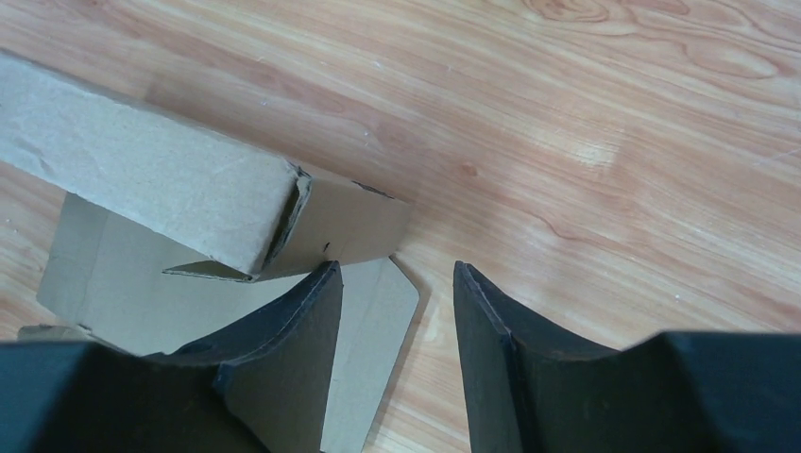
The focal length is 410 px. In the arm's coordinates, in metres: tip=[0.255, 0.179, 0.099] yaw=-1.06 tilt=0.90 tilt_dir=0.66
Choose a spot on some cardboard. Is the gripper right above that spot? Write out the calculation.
Cardboard: pixel (268, 217)
Where the gripper would land: (415, 256)
Offset right in the image ≈ -0.016 m
Offset up in the image ≈ 0.019 m
Image right, in the arm's axes = (cos(yaw), sin(yaw)) = (cos(-1.06), sin(-1.06)) = (0.489, -0.872)
Image up, in the arm's axes = (-sin(yaw), cos(yaw)) = (0.872, 0.489)
Move = offset right × image right + offset up × image up = -0.016 × (0.489, -0.872) + 0.019 × (0.872, 0.489) = (0.009, 0.023) m
Target = tip + move = (0.255, 0.179) + (0.009, 0.023) = (0.264, 0.202) m
Distance to move = √(0.009² + 0.023²) = 0.025 m
Lined up (within 0.02 m)? 0.025 ≥ 0.02, so no
